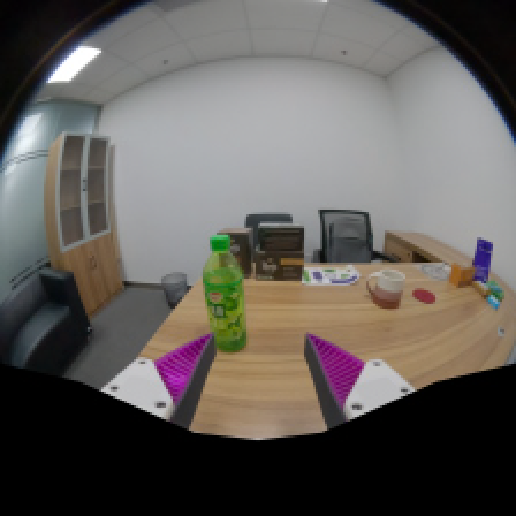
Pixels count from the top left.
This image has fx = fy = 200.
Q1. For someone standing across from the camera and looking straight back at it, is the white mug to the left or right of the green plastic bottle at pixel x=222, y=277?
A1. left

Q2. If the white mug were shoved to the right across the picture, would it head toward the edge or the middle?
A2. the edge

